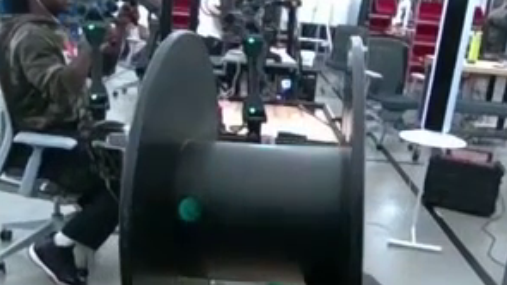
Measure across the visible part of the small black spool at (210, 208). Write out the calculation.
Physical size ≈ 4.1 cm
Opposite edges: (121, 207), (363, 210)
Size in the image = √((363 − 121)² + (210 − 207)²) = 242 px
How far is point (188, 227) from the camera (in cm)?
10.9
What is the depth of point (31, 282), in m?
2.62
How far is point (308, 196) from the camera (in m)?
0.11
